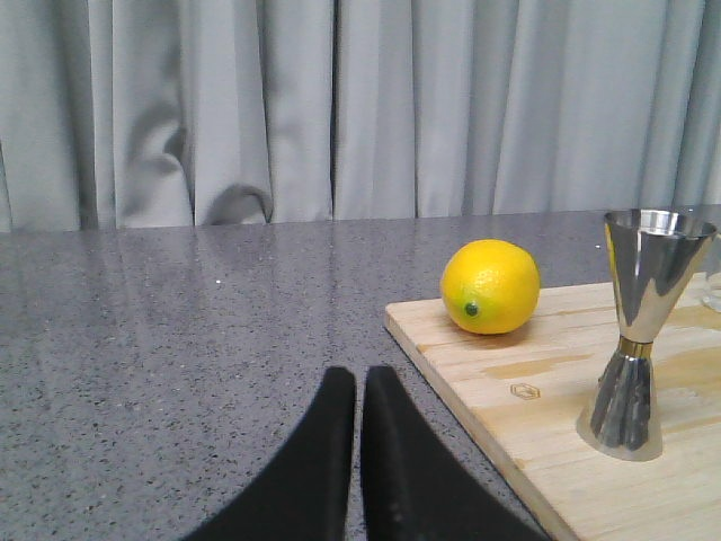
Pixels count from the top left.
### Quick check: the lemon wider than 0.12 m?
No.

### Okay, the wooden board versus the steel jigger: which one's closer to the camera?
The steel jigger.

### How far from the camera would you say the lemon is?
Around 0.358 m.

